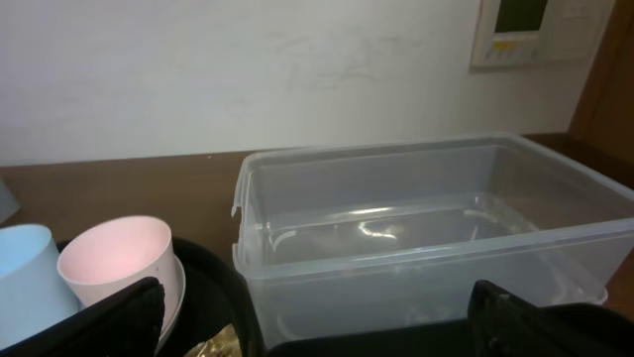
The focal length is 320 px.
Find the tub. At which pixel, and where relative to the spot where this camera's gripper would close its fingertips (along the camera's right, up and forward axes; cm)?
(426, 228), offset (13.9, -2.8, 30.1)

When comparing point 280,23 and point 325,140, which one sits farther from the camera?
point 325,140

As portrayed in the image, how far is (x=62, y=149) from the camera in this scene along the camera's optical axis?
0.600m

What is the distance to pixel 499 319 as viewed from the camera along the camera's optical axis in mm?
79

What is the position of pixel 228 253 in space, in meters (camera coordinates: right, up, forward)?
(-0.099, -0.087, 0.370)

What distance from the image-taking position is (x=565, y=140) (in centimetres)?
64.7

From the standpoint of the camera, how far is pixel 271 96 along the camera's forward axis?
1.926 ft

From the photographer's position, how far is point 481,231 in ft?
1.271

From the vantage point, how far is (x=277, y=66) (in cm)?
56.3

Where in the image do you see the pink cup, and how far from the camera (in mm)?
(118, 259), 265 mm

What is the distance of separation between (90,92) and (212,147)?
223 millimetres

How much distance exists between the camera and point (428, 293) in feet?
0.776

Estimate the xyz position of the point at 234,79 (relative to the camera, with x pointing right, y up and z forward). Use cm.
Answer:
(-14.1, 17.2, 56.8)

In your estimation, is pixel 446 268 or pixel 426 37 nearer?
pixel 446 268

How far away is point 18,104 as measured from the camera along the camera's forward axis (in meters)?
0.555

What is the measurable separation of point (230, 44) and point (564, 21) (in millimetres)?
580

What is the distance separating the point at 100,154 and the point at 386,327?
0.610m

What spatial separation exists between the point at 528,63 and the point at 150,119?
0.710 m

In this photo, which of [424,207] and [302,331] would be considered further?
[424,207]
